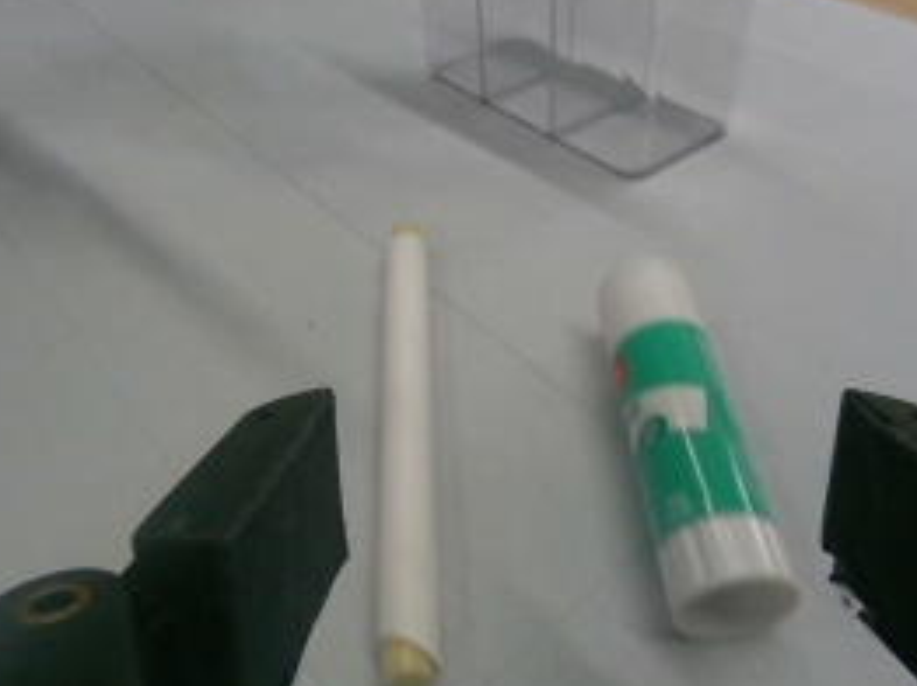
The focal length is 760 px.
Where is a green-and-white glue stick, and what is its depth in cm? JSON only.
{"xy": [722, 558], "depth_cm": 14.2}
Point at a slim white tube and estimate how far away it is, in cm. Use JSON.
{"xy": [407, 474], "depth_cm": 17.5}
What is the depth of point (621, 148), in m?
0.271
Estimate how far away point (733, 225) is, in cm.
25.5
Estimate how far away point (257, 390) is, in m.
0.208
